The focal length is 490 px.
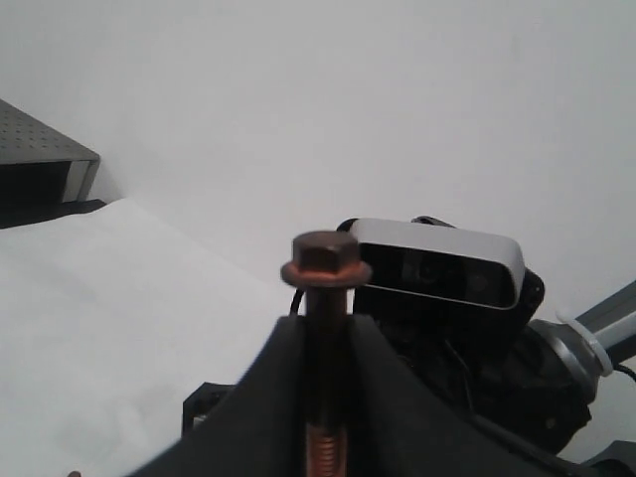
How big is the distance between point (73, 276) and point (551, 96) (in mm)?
636

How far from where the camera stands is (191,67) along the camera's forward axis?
0.755 metres

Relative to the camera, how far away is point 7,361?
421mm

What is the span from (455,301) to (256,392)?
13.9 centimetres

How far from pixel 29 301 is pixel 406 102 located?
0.520 meters

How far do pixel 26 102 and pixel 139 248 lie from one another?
36.2 cm

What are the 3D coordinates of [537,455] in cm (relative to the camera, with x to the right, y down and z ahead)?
(8.5, 9.2, 19.2)

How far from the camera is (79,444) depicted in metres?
0.381

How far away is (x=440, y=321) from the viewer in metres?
0.219

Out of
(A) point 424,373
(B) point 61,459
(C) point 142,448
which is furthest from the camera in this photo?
(C) point 142,448

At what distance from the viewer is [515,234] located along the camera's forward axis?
27.12 inches

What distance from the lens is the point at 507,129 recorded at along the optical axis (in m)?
0.668

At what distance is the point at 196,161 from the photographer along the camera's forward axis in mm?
784

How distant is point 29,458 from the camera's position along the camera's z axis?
13.83 inches

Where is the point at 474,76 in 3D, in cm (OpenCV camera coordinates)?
(21.0, -19.1, 66.6)

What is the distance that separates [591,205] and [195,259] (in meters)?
0.568

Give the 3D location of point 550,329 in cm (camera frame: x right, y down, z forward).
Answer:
(16.8, 8.1, 35.9)

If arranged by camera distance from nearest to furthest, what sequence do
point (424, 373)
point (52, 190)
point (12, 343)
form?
point (424, 373)
point (12, 343)
point (52, 190)

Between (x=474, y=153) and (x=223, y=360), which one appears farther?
(x=474, y=153)

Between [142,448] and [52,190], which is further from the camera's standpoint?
[52,190]

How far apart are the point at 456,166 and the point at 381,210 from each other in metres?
0.124

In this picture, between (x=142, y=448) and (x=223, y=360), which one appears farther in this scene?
(x=223, y=360)

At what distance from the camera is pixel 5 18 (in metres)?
0.815
